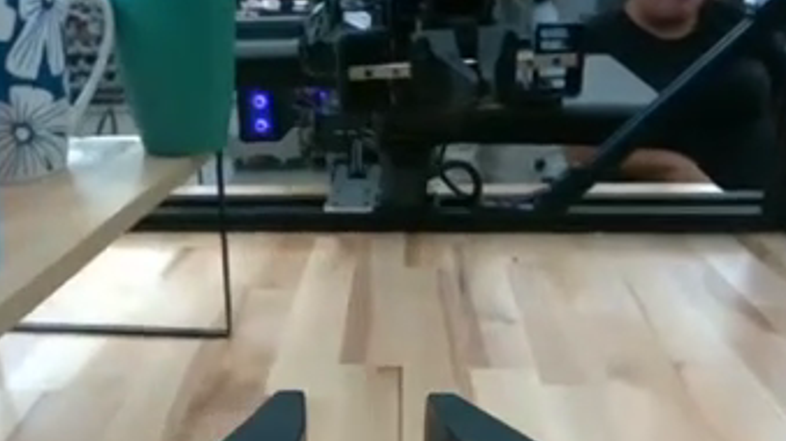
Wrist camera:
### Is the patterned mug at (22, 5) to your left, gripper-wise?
Yep.

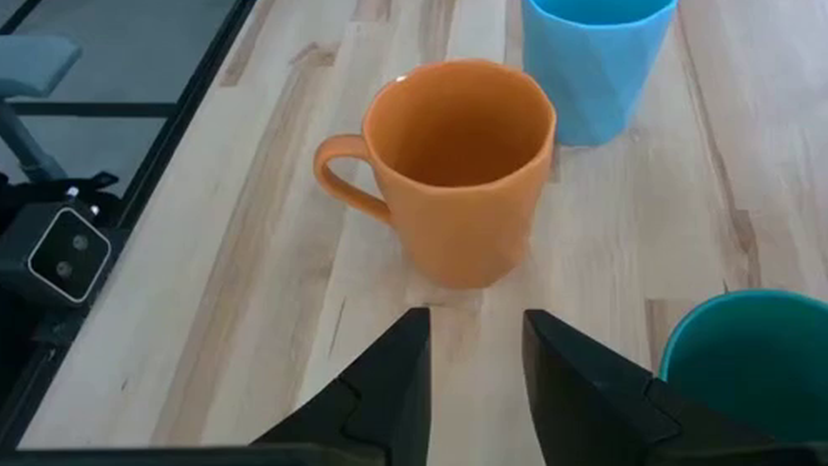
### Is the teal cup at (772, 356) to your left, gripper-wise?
Nope.

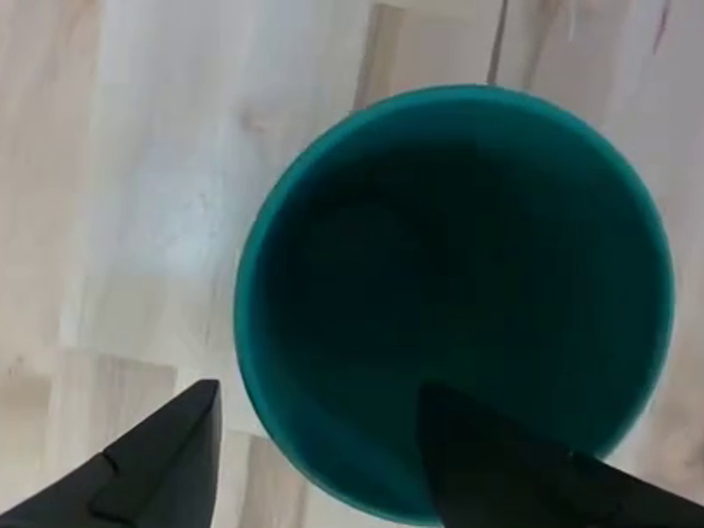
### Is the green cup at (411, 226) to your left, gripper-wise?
Nope.

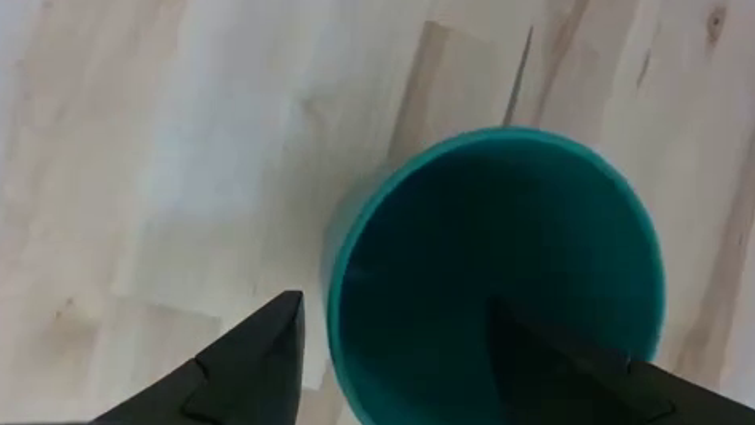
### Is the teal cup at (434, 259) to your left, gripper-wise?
Nope.

